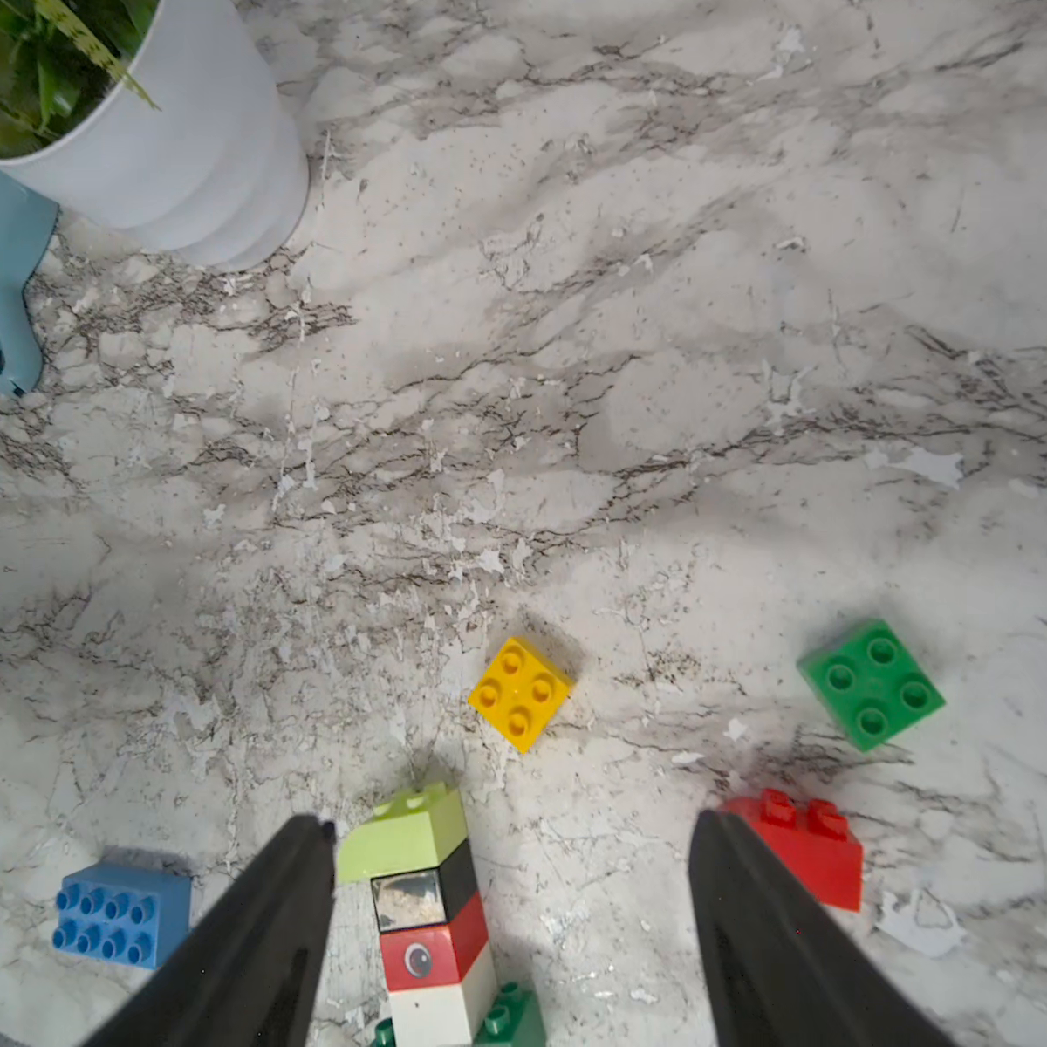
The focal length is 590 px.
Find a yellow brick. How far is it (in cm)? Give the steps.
Pixel: (518, 695)
Endpoints: (494, 727), (545, 658)
Span in pixels = sqrt((545 - 494)**2 + (727 - 658)**2) = 86 px
Real span ~ 3.4 cm
Depth = focal length * real span / span in pixels = 590 * 3.4 / 86 = 23.3 cm
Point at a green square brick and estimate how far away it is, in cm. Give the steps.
Pixel: (867, 678)
Endpoints: (831, 712), (910, 655)
Span in pixels = sqrt((910 - 831)**2 + (712 - 655)**2) = 97 px
Real span ~ 3.2 cm
Depth = focal length * real span / span in pixels = 590 * 3.2 / 97 = 19.5 cm
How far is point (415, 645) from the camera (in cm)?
27.9
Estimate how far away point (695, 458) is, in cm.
25.4
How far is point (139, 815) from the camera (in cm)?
31.2
